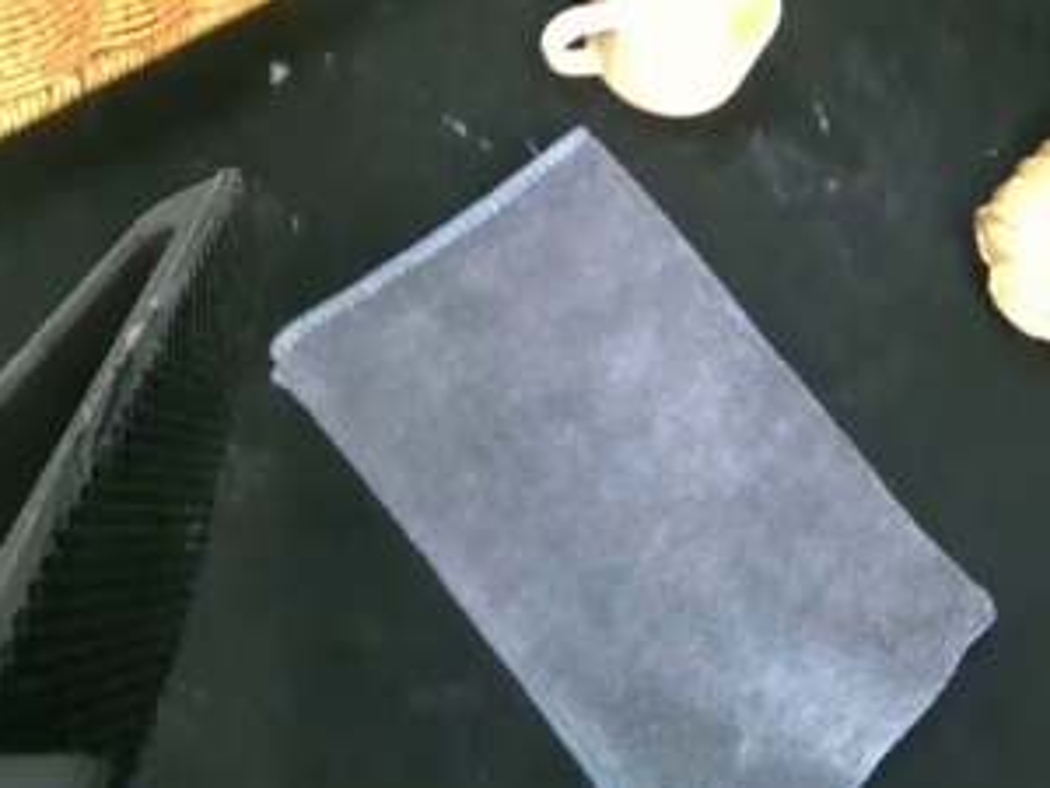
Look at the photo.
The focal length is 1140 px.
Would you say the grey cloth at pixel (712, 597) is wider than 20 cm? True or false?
false
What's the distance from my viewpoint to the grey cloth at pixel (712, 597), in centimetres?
Roughly 28.8 cm.
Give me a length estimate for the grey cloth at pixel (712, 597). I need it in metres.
My estimate is 0.178 m.
